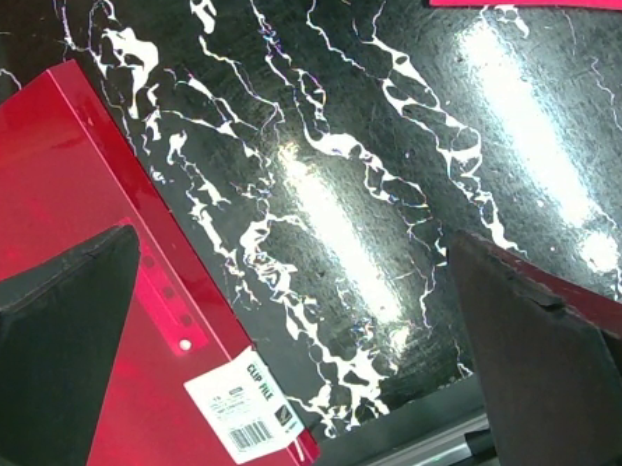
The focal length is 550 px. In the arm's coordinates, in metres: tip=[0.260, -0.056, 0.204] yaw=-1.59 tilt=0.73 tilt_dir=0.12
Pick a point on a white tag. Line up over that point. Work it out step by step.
White tag: at (239, 398)
Where the gripper would land: (335, 157)
Offset right in the picture ~ -0.060 m
Offset up in the picture ~ -0.163 m
Picture right, in the arm's axes = (cos(yaw), sin(yaw)) = (cos(-1.59), sin(-1.59)) = (-0.019, -1.000)
Picture up, in the arm's axes = (-sin(yaw), cos(yaw)) = (1.000, -0.019)
Move = offset right * picture right + offset up * picture up = -0.060 * (-0.019, -1.000) + (-0.163) * (1.000, -0.019) = (-0.162, 0.063) m
Goal = tip + move = (0.260, -0.056) + (-0.162, 0.063) = (0.098, 0.007) m
Distance to move = sqrt((-0.162)**2 + 0.063**2) = 0.174 m
Lined up already (within 0.02 m)? 0.174 >= 0.02, so no
